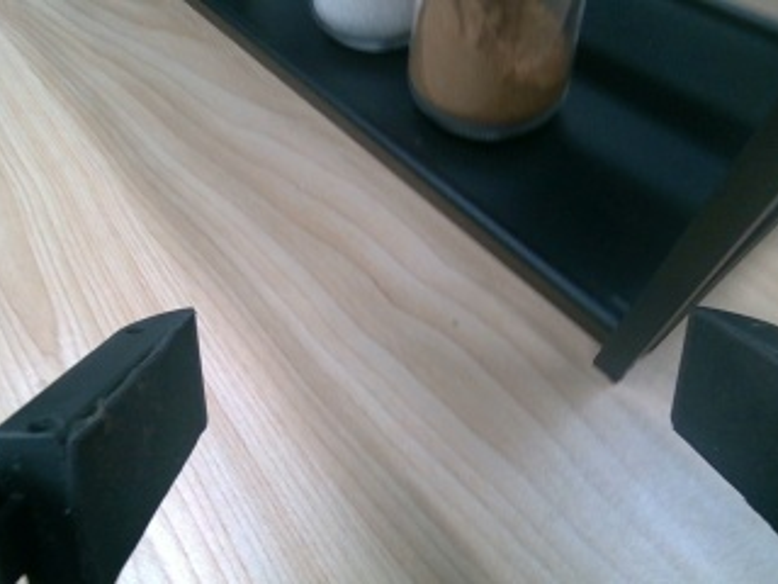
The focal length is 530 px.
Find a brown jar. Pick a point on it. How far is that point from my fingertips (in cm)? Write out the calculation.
Where the fingertips would meet: pixel (427, 323), depth ≈ 11.2 cm
Brown jar: pixel (497, 59), depth ≈ 19.0 cm
Ahead = object depth − fingertip depth = 19.0 − 11.2 = 7.8 cm
Right of the fingertips ≈ 3.1 cm
Down from the fingertips ≈ -9.0 cm
Total distance = √(ahead² + right² + down²) = √(7.8² + 3.1² + (-9.0)²) = 12.3 cm
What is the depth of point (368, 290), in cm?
19.7
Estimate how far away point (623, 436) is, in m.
0.164
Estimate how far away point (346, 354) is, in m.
0.182
